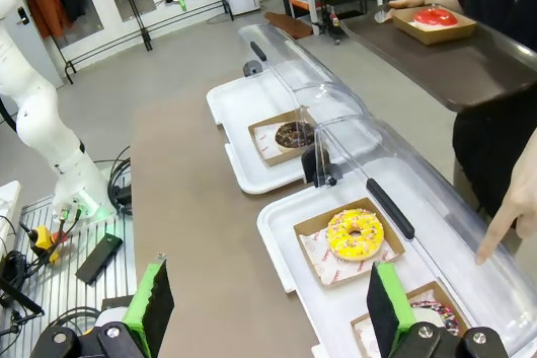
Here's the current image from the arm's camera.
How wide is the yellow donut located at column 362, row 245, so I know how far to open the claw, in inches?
About 3.6 inches across.
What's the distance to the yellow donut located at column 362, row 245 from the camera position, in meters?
About 0.551 meters from the camera.
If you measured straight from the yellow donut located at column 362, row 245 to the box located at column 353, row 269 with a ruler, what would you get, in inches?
About 1.6 inches, straight-line.
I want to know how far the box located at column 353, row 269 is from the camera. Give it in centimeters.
Maybe 55.0 centimeters.
